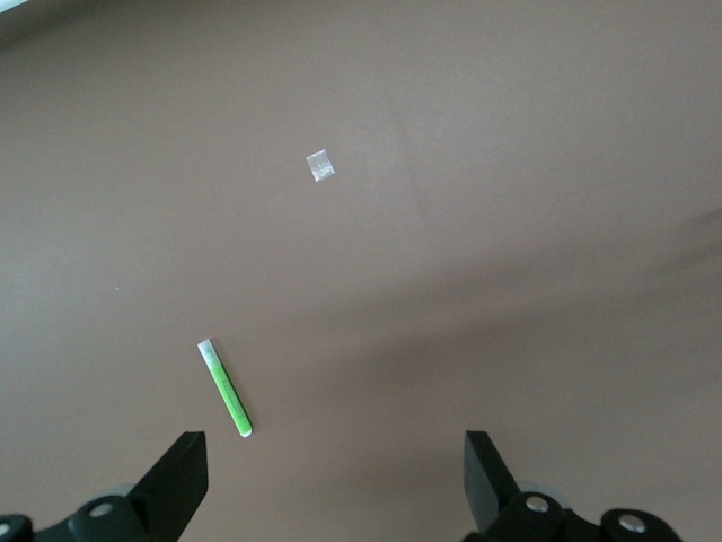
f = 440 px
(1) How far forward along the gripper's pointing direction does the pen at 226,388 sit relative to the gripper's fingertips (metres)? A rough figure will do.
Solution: 0.37 metres.
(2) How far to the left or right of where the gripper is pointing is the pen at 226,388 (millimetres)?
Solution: 163 millimetres left.
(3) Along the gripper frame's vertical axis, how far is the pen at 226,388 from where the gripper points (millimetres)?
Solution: 111 millimetres down.
